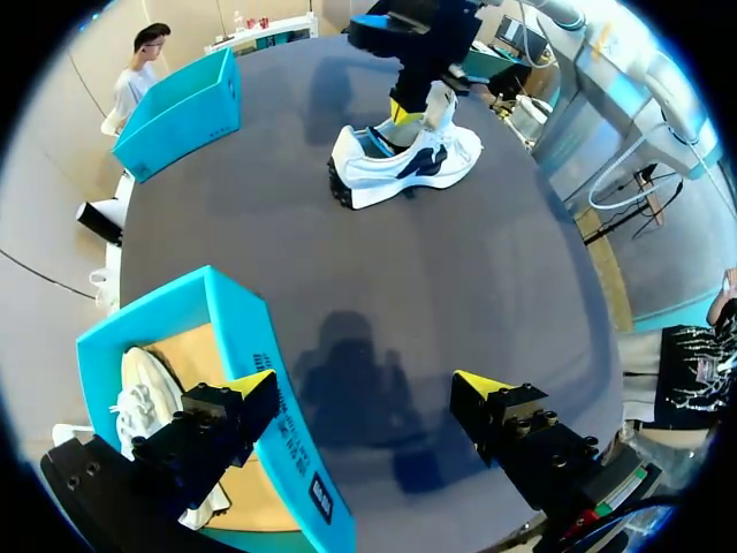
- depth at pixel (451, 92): 23.9 cm.
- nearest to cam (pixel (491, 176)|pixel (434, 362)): Pixel (434, 362).
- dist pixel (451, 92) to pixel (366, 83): 37.7 cm.
